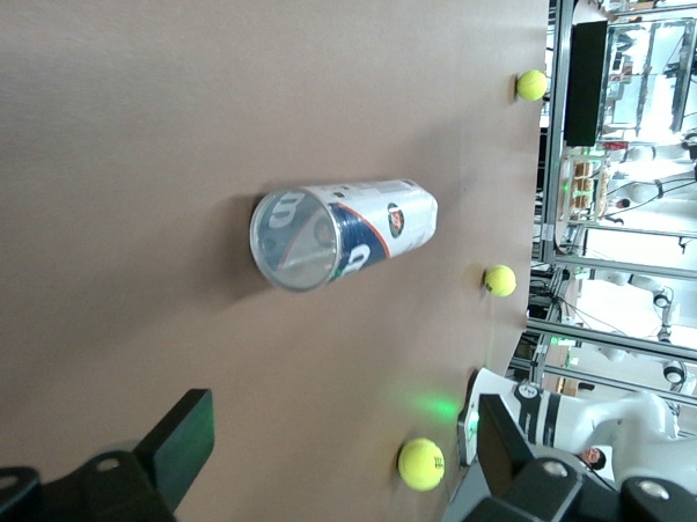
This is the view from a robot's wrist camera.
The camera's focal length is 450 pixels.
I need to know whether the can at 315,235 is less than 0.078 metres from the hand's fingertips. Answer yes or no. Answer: no
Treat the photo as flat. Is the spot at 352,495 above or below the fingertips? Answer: below
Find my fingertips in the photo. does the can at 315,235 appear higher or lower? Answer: higher
